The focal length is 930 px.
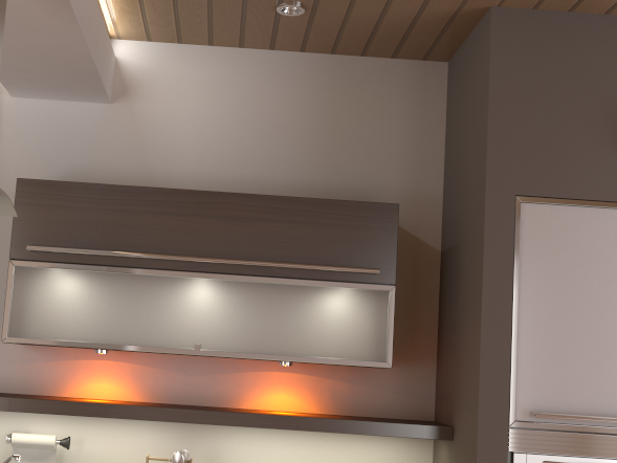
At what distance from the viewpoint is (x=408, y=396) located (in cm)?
365

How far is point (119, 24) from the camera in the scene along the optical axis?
3.57 metres

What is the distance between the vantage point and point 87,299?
129 inches

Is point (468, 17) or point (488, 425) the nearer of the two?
point (488, 425)

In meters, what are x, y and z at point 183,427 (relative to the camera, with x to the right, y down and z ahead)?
(-0.48, 0.76, 3.54)

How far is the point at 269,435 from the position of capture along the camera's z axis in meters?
3.57

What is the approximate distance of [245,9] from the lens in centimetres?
337

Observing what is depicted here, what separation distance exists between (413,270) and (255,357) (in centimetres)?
79

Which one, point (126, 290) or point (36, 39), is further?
point (126, 290)

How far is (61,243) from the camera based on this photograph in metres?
3.29

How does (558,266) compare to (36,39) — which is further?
(558,266)

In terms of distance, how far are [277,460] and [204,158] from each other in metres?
1.22

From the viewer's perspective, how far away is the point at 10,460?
322 cm

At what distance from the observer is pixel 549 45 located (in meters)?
3.26

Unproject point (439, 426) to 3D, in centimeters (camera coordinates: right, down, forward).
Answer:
(46, 70, 334)

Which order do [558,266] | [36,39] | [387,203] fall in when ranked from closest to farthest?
[36,39], [558,266], [387,203]

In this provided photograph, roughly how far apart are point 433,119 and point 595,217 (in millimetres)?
864

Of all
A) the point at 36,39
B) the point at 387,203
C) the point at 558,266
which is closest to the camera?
the point at 36,39

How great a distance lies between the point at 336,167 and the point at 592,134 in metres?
0.99

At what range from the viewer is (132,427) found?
3.52 meters

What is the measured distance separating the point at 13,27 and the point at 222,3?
2.58 feet

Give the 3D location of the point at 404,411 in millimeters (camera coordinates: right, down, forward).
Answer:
(372, 698, 3638)

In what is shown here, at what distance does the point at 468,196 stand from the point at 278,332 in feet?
2.75
